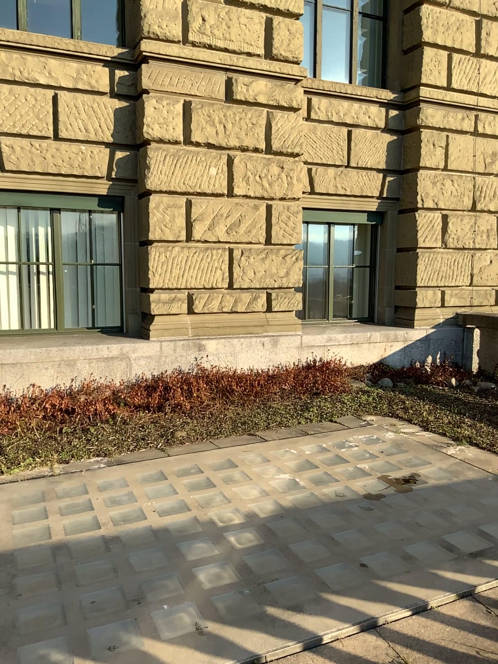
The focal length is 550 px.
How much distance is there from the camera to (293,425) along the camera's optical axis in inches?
186

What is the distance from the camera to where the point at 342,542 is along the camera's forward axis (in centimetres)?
270

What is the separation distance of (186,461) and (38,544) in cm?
130

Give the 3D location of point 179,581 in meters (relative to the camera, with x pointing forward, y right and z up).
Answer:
(2.39, -0.30, -1.11)

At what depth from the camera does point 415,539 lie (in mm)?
2732

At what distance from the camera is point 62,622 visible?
2.13 m

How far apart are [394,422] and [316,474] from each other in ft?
4.81

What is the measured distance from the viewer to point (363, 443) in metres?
4.18

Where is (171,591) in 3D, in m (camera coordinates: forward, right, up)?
(2.31, -0.32, -1.12)

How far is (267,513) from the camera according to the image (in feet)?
9.86

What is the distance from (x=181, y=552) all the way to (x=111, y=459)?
59.0 inches

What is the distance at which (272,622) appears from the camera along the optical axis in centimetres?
211

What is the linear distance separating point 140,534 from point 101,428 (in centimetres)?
188

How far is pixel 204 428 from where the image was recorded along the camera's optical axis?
4676 millimetres

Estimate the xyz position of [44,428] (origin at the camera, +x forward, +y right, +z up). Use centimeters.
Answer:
(445, -165, -83)

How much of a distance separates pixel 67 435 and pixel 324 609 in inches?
110

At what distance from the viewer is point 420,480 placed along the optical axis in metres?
3.47
